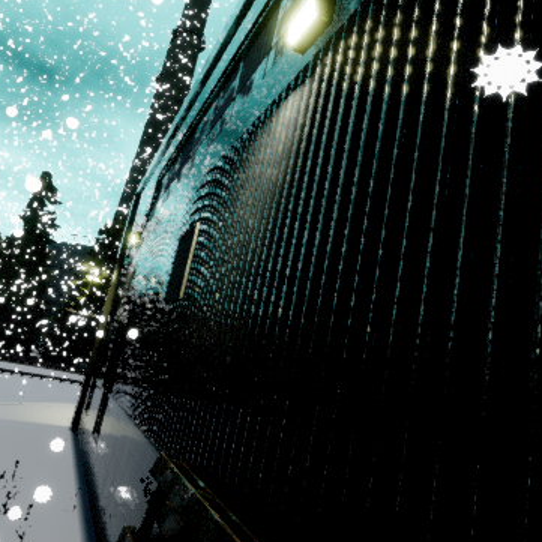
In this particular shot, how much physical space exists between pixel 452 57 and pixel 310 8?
6.25 ft

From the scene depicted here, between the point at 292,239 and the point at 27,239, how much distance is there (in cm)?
5308

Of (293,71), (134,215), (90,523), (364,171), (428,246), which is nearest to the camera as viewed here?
(428,246)

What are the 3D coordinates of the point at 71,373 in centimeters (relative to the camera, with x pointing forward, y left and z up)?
(3774, 1608, -812)

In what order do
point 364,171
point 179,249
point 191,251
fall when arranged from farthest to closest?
1. point 179,249
2. point 191,251
3. point 364,171

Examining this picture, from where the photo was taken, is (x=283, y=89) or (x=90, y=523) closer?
(x=283, y=89)

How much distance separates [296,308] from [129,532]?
235 cm

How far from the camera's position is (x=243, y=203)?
4514 millimetres

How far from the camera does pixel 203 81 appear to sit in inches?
350

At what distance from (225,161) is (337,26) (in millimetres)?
2416

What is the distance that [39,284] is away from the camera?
171 ft

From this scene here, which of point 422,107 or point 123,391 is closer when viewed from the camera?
point 422,107

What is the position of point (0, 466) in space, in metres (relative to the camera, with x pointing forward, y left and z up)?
(9.08, 5.26, -3.77)

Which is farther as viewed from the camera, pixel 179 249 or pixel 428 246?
pixel 179 249

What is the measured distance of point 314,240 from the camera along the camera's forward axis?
293 centimetres

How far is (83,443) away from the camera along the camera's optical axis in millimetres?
11643

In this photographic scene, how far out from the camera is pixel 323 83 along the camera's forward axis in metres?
3.48

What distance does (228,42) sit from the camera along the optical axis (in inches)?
302

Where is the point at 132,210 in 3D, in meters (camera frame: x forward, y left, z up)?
(15.53, 4.58, 2.01)

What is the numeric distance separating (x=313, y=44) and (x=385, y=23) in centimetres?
119

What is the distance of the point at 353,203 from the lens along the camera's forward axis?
2.62 m

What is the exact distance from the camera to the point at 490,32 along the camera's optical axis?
1979 mm

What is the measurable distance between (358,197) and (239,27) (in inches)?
229
